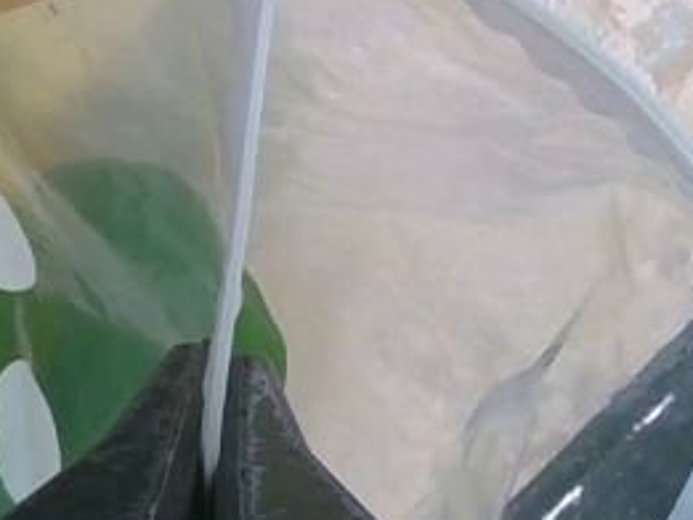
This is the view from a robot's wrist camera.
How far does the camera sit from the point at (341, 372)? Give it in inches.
Roughly 14.4 in
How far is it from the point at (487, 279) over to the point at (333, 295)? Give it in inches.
Roughly 2.1 in
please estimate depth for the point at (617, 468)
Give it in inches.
Roughly 16.3 in
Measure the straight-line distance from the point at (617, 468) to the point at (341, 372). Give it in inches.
Roughly 4.5 in
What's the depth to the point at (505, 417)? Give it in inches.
Roughly 15.5 in
